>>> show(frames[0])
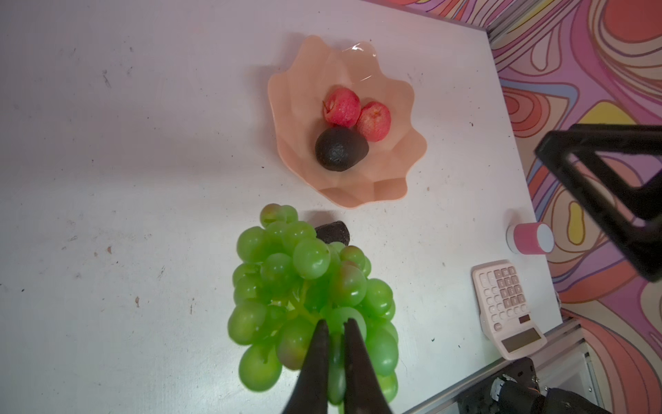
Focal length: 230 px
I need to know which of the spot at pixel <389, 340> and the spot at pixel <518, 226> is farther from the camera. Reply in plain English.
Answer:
I think the spot at pixel <518, 226>.
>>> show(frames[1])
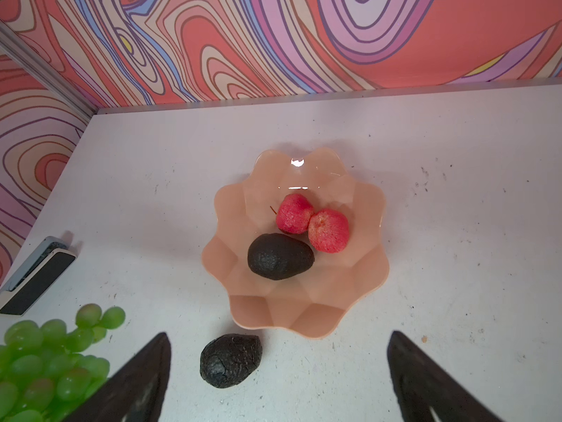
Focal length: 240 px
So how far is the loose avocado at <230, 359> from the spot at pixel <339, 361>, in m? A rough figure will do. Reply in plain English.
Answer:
About 0.14 meters apart.
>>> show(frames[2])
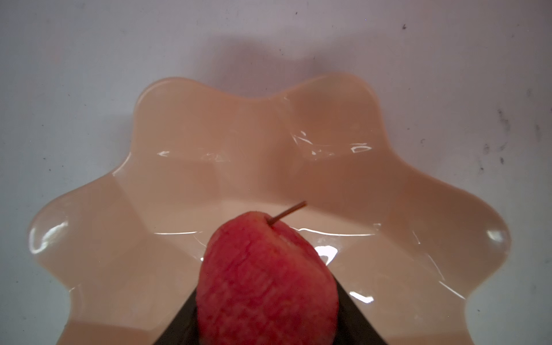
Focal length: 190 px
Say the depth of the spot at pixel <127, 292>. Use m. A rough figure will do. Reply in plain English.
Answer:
Around 0.14 meters.
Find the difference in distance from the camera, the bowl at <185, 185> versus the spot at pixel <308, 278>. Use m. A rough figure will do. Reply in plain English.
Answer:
Just about 0.07 meters.
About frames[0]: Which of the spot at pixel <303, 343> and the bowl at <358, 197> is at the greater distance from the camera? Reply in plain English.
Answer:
The bowl at <358, 197> is the more distant one.
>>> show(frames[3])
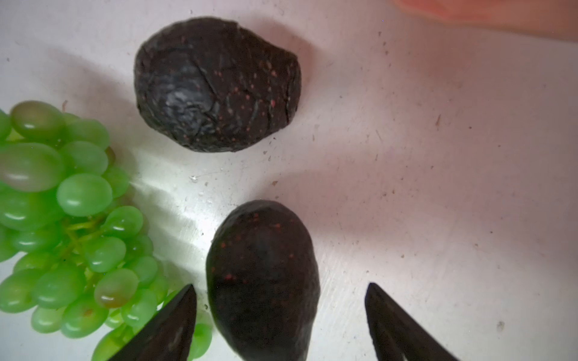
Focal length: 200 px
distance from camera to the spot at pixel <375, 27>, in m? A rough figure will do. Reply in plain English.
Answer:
The spot at pixel <375, 27> sits about 0.12 meters away.
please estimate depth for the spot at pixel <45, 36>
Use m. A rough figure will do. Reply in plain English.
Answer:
Depth: 0.12 meters.
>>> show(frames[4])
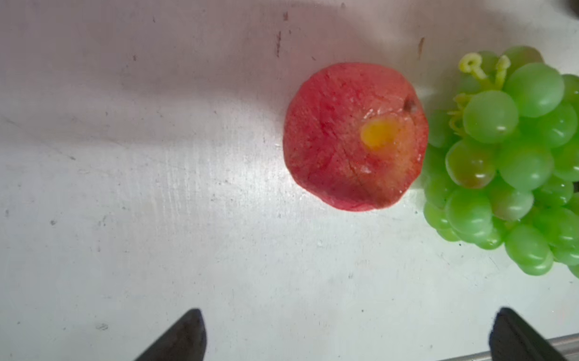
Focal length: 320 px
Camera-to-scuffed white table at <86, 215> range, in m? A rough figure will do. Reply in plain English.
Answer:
It's 0.17 meters away.
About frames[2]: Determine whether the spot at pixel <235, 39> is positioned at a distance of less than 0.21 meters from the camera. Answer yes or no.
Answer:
yes
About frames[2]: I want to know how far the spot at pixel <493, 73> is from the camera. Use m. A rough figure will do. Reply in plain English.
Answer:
Close to 0.15 meters.
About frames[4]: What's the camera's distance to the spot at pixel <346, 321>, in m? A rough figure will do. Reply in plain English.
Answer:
Somewhere near 0.21 meters.
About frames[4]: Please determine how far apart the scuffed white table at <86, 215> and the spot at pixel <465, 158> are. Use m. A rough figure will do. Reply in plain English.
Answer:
Just about 0.17 meters.
